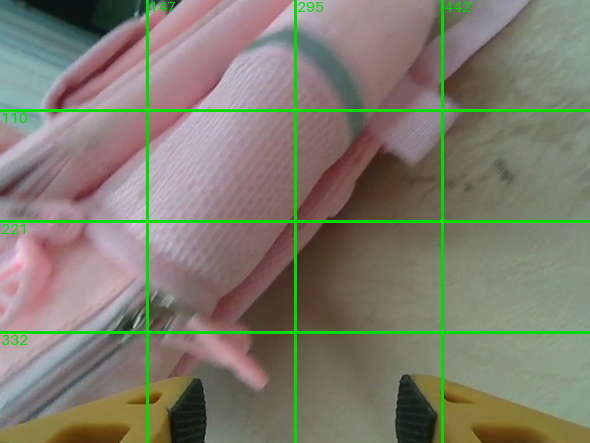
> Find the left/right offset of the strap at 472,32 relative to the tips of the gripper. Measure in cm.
7.5 centimetres to the right.
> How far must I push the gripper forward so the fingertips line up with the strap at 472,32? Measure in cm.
15.1 centimetres.
